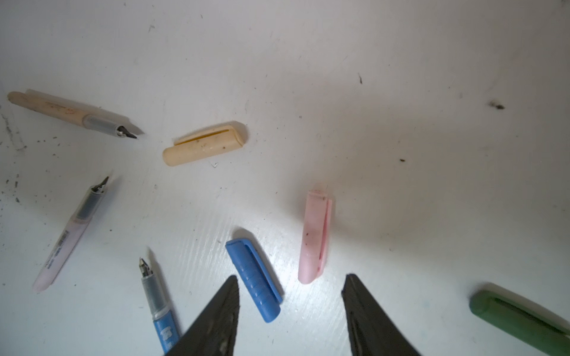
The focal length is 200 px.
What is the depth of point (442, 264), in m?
0.126
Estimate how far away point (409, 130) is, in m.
0.125
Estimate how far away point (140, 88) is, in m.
0.152
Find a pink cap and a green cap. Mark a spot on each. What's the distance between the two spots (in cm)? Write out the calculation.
Pink cap: pixel (314, 237), depth ≈ 13.6 cm
Green cap: pixel (518, 321), depth ≈ 11.3 cm
Difference across the image ≈ 11.9 cm
Depth difference = 13.6 - 11.3 = 2.3 cm
Distance = sqrt(difference across the image^2 + depth difference^2) = sqrt(11.9^2 + 2.3^2) = 12.1 cm
